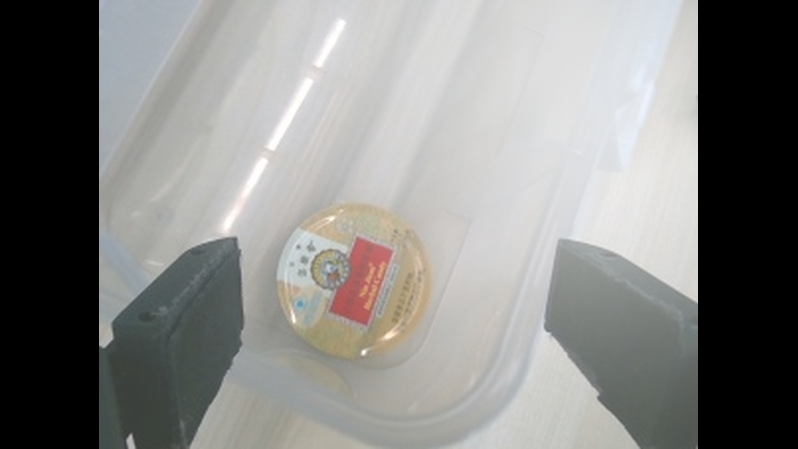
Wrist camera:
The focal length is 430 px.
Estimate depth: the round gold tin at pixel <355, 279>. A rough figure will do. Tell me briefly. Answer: 19 cm.
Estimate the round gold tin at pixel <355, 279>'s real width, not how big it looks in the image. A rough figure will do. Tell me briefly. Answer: 7 cm wide.
